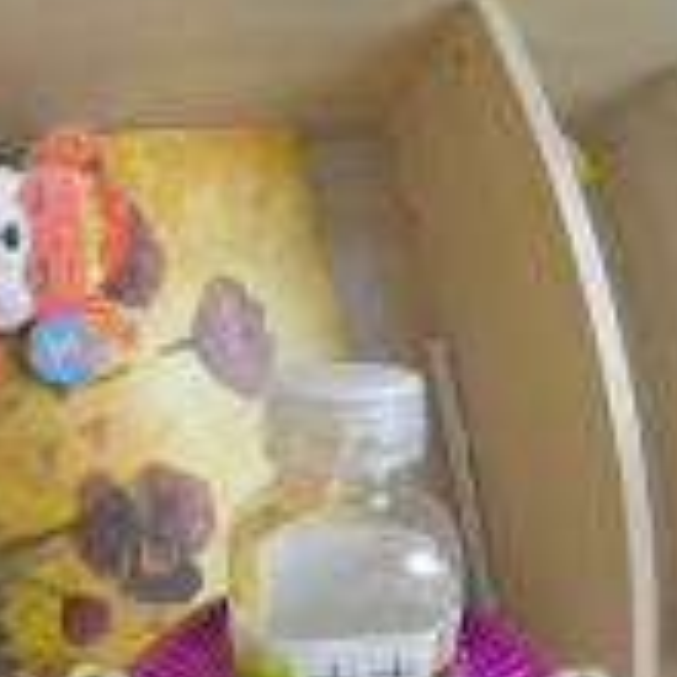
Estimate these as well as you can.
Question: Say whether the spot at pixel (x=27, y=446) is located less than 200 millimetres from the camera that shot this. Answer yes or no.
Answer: no

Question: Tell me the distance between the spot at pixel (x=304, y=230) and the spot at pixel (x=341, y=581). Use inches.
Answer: ~17 inches

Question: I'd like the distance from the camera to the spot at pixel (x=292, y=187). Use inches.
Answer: ~20 inches

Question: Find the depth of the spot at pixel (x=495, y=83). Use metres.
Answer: ~0.37 metres

